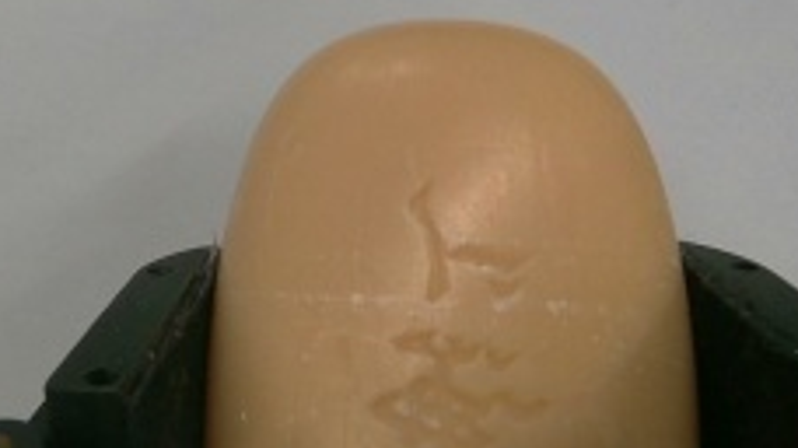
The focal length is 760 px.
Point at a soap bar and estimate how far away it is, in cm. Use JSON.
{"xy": [449, 397], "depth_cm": 7.3}
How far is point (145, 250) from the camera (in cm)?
15.8
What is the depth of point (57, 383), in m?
0.067
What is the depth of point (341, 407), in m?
0.073
